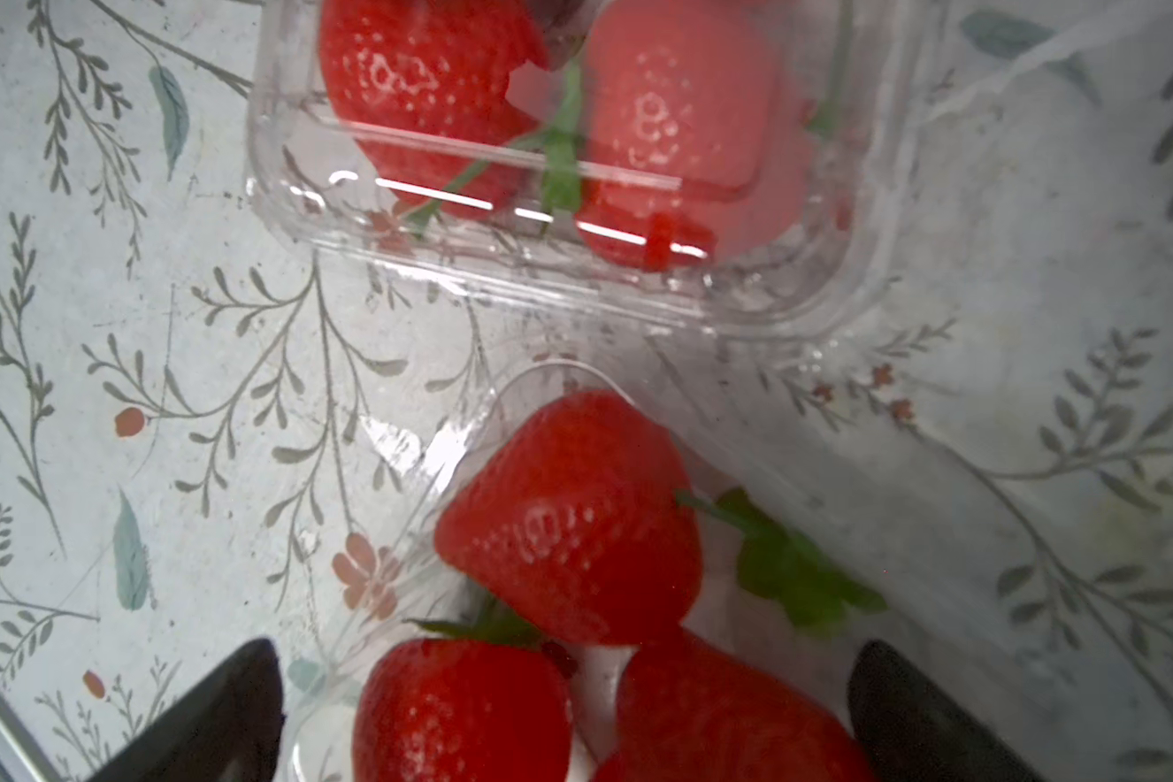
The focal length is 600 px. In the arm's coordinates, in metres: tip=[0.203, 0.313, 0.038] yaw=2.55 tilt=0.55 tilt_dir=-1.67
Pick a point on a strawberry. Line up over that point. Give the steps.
Strawberry: at (459, 742)
Where the gripper would land: (583, 664)
Gap right in the picture ≈ -0.018 m
Gap up in the picture ≈ -0.009 m
Picture right, in the arm's axes = (cos(yaw), sin(yaw)) = (cos(2.55), sin(2.55)) = (-0.830, 0.558)
Picture up, in the arm's axes = (-sin(yaw), cos(yaw)) = (-0.558, -0.830)
Move = gap right × picture right + gap up × picture up = -0.018 × (-0.830, 0.558) + (-0.009) × (-0.558, -0.830) = (0.020, -0.003) m
Target = tip + move = (0.203, 0.313) + (0.020, -0.003) = (0.223, 0.310) m
Distance to move = √(0.020² + (-0.003)²) = 0.02022 m
Lined up already (within 0.02 m)? 0.02022 ≥ 0.02, so no
